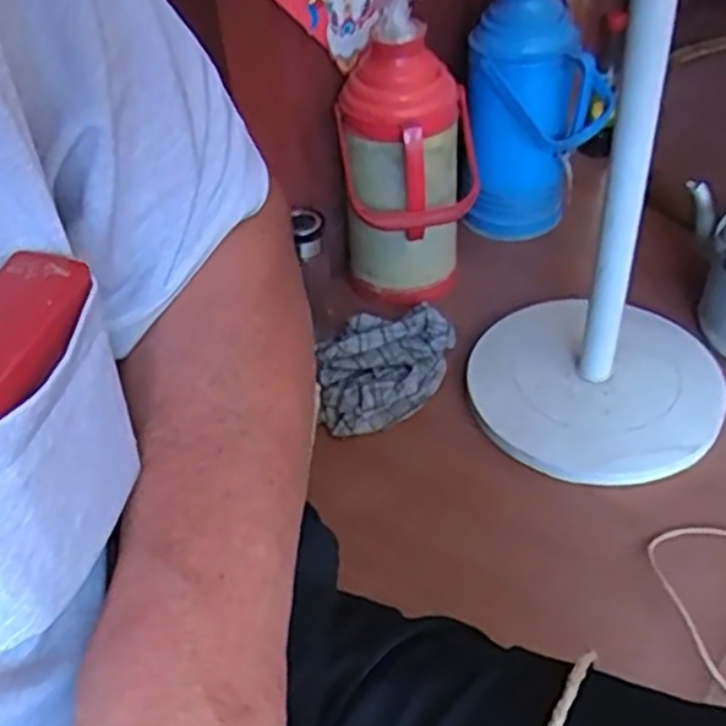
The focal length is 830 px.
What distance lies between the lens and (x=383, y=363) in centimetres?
105.8

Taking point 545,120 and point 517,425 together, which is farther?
point 545,120

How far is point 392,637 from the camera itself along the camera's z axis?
351mm

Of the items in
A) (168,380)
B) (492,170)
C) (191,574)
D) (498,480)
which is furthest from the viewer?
(492,170)

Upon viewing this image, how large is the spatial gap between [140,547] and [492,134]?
1016mm

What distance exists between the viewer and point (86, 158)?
0.250 metres

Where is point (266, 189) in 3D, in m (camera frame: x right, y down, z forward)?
(-0.039, -0.070, 0.336)

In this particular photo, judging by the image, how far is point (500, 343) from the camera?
1061 millimetres

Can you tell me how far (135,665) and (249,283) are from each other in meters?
0.152

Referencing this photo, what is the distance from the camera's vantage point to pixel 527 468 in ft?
3.139

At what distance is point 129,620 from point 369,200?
85.5cm

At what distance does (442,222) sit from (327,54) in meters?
0.246

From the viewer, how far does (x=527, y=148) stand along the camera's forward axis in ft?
3.728

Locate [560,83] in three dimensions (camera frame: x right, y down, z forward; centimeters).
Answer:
(25.2, -35.7, 108.6)

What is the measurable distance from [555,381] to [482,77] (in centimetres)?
41.1

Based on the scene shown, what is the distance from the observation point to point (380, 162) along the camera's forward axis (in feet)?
3.339

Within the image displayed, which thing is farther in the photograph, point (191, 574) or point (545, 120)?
point (545, 120)

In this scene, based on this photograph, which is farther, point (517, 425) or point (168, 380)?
point (517, 425)

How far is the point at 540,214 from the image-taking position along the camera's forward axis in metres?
1.254

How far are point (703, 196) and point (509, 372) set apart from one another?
34.0 centimetres

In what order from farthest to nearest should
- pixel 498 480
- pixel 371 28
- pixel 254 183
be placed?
pixel 371 28, pixel 498 480, pixel 254 183

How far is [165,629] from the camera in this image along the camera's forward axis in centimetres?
23.0

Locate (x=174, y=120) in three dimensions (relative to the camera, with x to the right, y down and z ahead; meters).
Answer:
(-0.065, -0.084, 0.286)
